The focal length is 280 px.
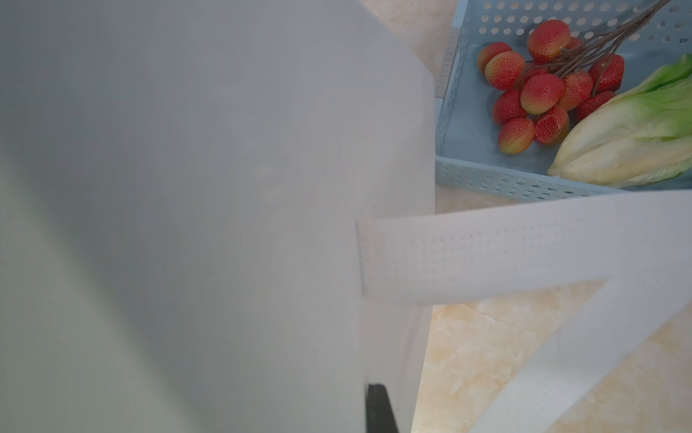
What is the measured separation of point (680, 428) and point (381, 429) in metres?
0.37

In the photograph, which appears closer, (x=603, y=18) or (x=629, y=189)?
(x=629, y=189)

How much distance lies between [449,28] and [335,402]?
0.46 meters

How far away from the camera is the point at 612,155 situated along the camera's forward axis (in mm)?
253

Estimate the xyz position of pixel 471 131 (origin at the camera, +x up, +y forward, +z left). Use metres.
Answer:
(0.098, 0.351, -0.159)

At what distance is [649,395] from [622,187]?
0.19m

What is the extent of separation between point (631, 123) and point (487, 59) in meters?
0.16

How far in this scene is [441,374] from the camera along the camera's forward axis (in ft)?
1.00

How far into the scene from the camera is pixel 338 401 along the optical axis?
86mm

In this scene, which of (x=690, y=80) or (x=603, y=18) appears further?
(x=603, y=18)

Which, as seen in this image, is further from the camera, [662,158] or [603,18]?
[603,18]

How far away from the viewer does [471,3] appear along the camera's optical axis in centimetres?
32.3

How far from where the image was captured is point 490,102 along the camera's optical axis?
1.158 ft

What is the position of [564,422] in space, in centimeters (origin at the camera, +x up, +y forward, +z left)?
(-19.5, 26.1, -22.3)

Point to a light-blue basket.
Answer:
(459, 171)

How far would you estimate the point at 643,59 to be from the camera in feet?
0.98

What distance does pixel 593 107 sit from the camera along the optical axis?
288mm

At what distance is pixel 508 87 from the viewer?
324mm
